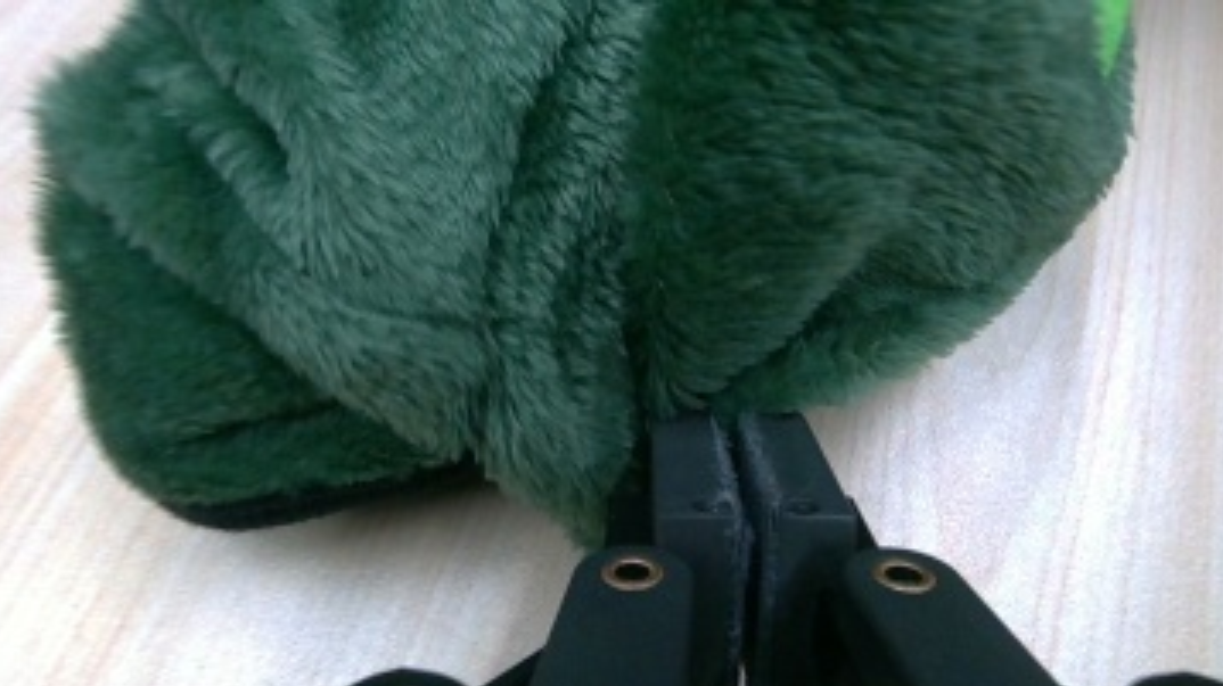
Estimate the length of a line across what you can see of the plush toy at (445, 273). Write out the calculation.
True size ≈ 11.0 cm
Edges: (56, 273), (1033, 273)
Apparent size = 1033 - 56 = 977 px
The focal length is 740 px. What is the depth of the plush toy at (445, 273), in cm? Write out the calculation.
Distance = focal length * true size / apparent size = 740 * 11.0 / 977 = 8.3 cm
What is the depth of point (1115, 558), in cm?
11.8
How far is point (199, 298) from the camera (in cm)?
9.3
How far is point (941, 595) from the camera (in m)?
0.07
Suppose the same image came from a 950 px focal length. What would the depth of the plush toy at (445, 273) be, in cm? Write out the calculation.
Distance = focal length * true size / apparent size = 950 * 11.0 / 977 = 10.7 cm
